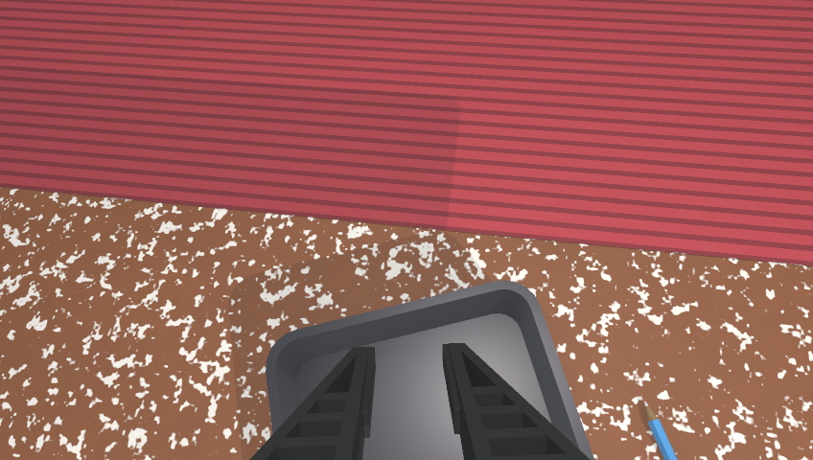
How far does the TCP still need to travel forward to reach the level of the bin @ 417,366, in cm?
About 30.8 cm.
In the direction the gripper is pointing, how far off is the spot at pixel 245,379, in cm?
About 31.5 cm.
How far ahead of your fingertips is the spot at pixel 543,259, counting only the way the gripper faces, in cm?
About 36.4 cm.
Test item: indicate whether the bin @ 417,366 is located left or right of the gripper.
Right.
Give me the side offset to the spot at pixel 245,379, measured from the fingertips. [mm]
Left by 140 mm.
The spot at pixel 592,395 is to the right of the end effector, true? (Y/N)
Y.
